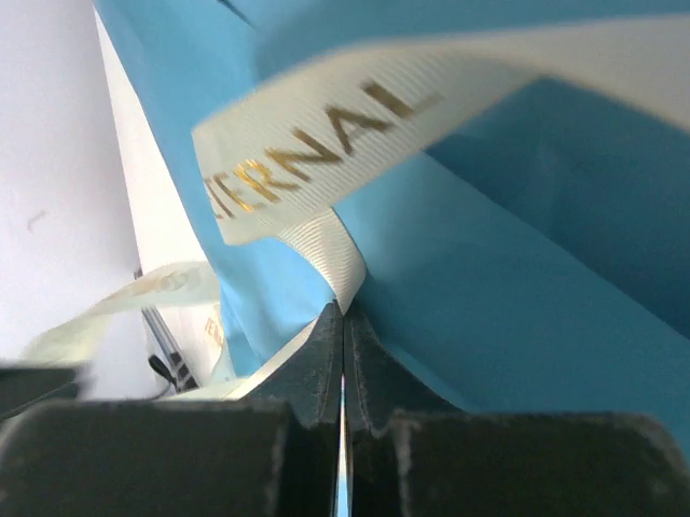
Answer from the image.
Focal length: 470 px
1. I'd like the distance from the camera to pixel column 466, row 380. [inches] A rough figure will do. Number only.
5
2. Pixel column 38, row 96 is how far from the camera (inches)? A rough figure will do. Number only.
23
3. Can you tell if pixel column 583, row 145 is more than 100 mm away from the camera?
no
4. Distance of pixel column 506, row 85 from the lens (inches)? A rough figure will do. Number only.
3
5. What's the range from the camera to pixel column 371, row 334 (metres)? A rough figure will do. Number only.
0.11
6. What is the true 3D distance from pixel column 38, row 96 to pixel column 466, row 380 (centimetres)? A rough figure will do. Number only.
68
